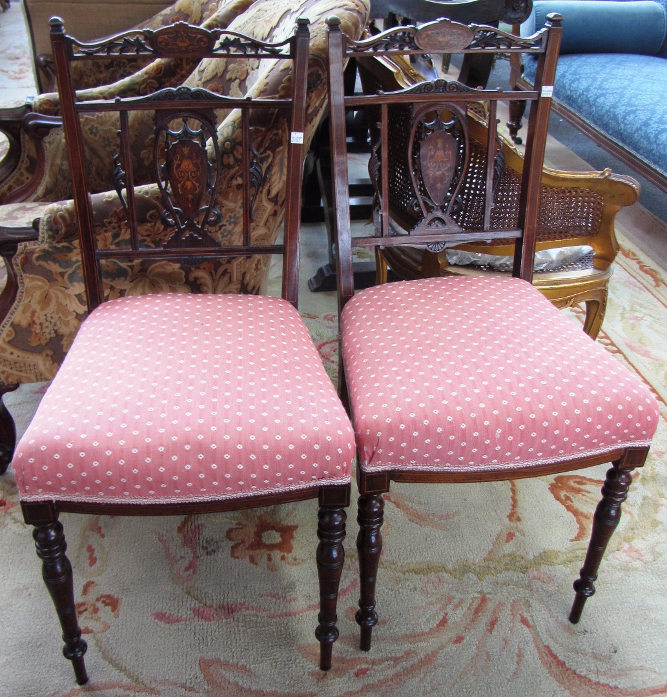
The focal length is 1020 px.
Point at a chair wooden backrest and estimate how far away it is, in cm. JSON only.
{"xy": [189, 151], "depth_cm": 150.9}
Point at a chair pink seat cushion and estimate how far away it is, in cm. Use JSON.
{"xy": [185, 405], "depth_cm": 129.7}
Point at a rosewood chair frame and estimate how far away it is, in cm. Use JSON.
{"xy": [185, 246], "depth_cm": 156.0}
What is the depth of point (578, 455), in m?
1.367
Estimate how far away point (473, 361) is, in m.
1.388
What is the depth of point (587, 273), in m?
1.827
